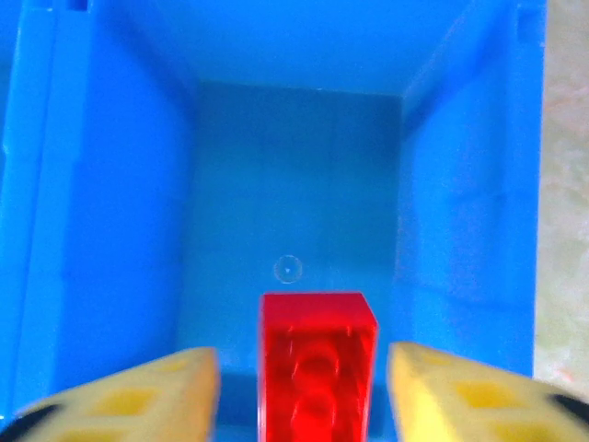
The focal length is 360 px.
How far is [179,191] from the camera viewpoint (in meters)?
0.20

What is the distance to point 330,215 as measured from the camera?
0.22 metres

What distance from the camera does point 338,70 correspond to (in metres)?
0.19

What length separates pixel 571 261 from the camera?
0.22 m

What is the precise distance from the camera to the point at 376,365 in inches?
8.39

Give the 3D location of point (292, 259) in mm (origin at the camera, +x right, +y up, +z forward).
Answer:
(-3, -23, 216)

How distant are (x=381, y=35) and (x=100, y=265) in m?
0.15

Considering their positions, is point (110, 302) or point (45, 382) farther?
point (110, 302)

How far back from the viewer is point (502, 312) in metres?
0.11

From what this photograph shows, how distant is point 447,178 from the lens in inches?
6.03

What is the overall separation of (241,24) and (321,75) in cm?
5.7

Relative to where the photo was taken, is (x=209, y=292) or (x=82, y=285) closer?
(x=82, y=285)

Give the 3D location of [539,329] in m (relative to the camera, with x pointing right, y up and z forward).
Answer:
(0.148, -0.066, 0.216)

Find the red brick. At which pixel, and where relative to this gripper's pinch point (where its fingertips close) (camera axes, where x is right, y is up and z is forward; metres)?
[317,368], offset (0.003, 0.000, -0.005)

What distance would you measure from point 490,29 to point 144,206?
0.15 m

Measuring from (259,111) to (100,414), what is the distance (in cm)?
18.7

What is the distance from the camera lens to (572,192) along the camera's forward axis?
0.22 metres

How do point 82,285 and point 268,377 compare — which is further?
point 82,285
